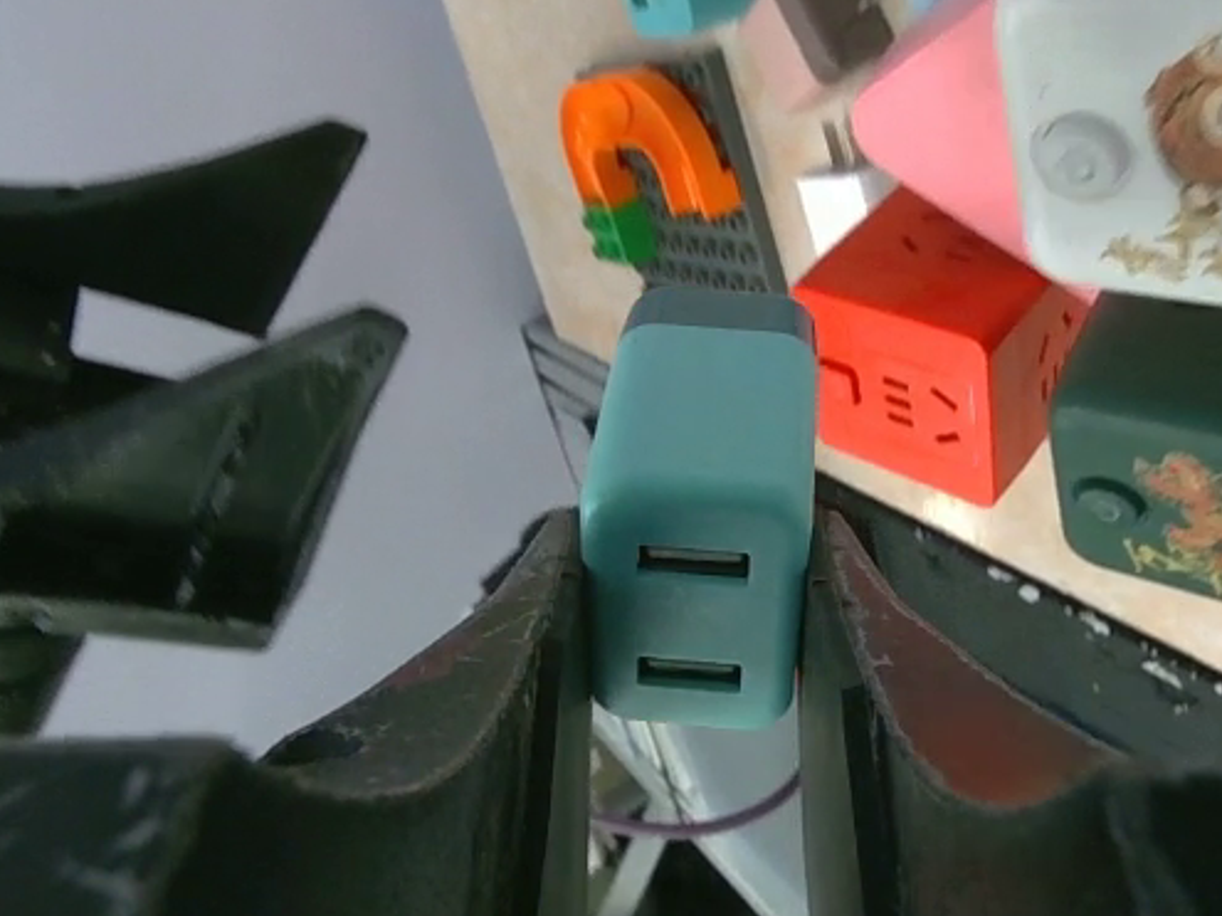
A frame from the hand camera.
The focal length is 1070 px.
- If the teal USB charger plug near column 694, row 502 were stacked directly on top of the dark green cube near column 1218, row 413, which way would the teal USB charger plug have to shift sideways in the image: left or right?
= right
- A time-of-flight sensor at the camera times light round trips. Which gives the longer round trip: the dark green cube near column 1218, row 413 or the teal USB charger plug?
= the dark green cube
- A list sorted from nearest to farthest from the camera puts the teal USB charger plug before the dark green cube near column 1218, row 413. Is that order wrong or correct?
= correct
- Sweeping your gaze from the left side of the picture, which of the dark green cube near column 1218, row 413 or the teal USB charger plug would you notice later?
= the dark green cube
